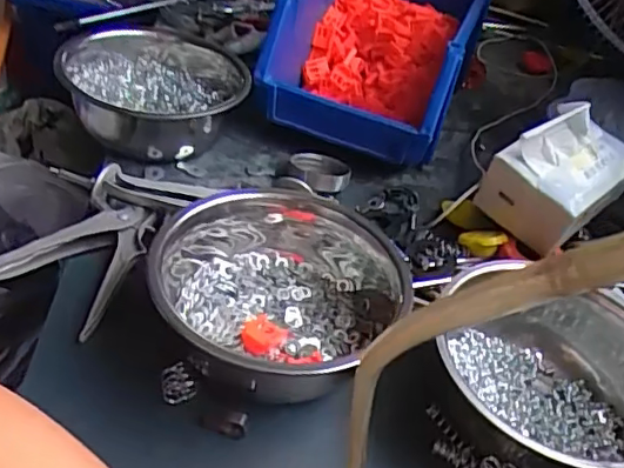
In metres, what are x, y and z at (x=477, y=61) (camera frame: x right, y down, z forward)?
(0.249, -0.259, 0.979)

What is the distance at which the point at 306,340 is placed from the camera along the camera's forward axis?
503 millimetres

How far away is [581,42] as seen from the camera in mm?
1054

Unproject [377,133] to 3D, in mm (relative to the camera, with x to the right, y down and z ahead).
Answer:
(71, -108, 705)

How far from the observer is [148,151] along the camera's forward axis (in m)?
0.685

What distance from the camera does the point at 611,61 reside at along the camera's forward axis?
1071 mm

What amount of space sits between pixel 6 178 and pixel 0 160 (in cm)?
2.1

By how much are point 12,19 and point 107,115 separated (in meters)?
1.080

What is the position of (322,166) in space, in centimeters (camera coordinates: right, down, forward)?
(1.2, -7.4, 72.1)

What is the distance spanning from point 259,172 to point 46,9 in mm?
1031

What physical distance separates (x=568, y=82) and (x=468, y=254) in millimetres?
453

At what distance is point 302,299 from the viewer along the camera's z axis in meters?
0.559

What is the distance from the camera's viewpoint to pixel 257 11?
0.917 m

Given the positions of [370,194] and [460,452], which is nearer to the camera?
[460,452]

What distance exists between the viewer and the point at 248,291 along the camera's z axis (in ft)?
1.800

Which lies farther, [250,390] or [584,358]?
[584,358]

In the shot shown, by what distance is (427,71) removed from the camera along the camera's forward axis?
0.777 metres

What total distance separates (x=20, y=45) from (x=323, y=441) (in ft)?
4.620

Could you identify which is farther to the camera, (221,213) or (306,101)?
(306,101)

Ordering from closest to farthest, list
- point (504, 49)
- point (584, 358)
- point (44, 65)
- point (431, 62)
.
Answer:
1. point (584, 358)
2. point (431, 62)
3. point (504, 49)
4. point (44, 65)

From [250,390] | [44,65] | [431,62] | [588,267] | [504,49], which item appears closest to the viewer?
[588,267]

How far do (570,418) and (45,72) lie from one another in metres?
1.386

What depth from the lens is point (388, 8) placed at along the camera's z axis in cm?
85.5
